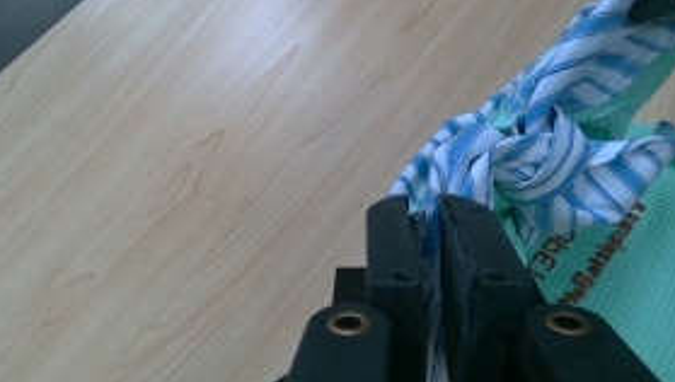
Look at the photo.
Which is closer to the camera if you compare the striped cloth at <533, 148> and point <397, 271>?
point <397, 271>
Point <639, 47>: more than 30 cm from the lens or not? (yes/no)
no
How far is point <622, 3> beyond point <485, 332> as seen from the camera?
5.2 cm
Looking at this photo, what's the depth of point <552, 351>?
6.2 cm
